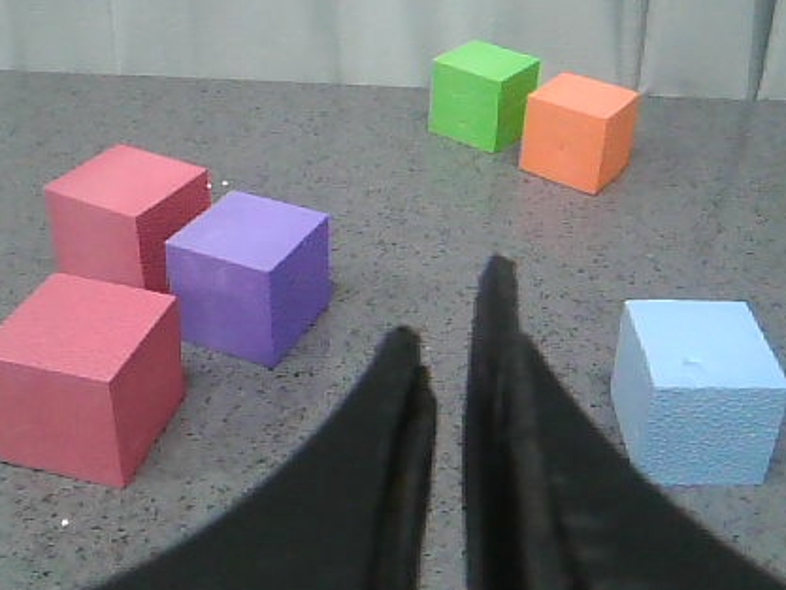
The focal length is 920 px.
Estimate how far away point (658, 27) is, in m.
0.78
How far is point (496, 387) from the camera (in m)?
0.10
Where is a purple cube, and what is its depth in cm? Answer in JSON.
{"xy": [247, 264], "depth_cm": 44.8}
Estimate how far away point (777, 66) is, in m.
0.81
